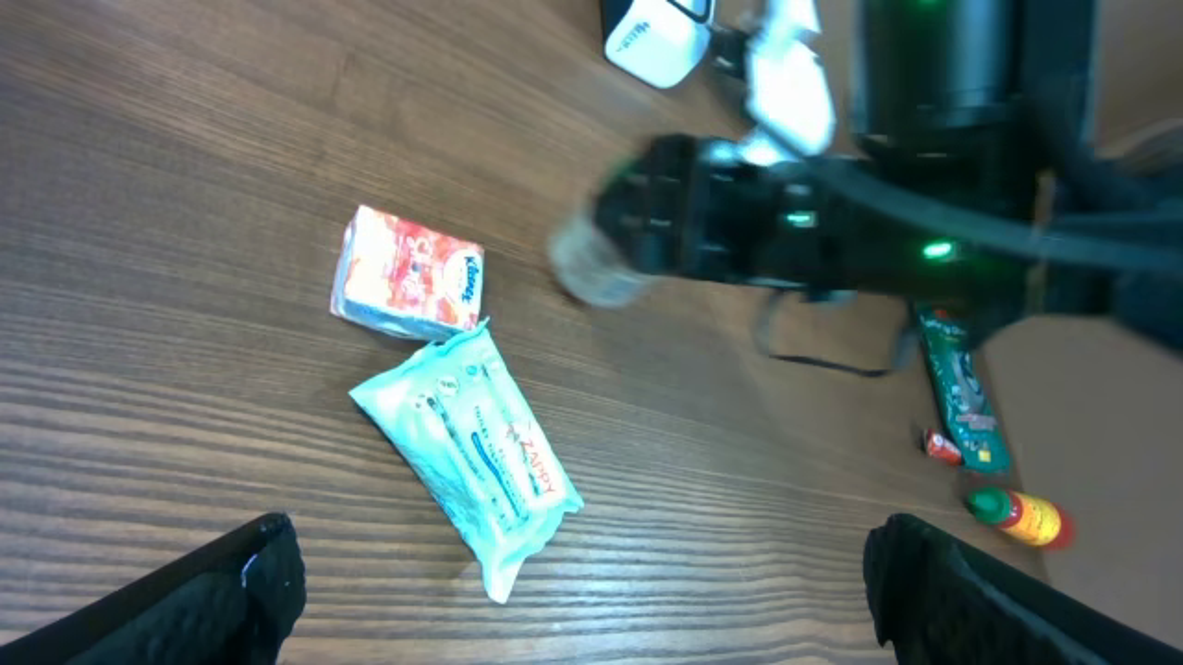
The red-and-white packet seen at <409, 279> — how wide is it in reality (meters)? Just about 0.072 meters.
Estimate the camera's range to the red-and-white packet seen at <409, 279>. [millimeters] Roughly 304 millimeters from the viewpoint.
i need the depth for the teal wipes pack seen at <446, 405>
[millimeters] Close to 292 millimeters.
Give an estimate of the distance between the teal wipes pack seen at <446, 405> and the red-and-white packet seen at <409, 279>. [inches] Around 2.6 inches.
